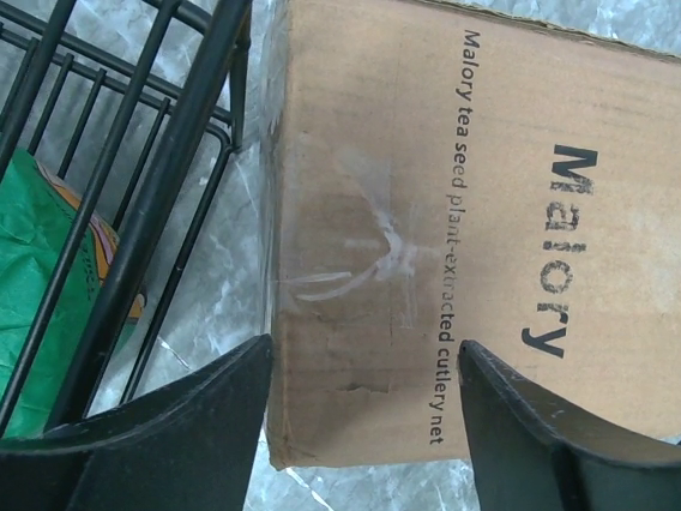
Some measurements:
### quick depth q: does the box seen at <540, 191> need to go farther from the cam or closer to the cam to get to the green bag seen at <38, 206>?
closer

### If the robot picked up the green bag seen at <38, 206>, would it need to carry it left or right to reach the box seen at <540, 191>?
right

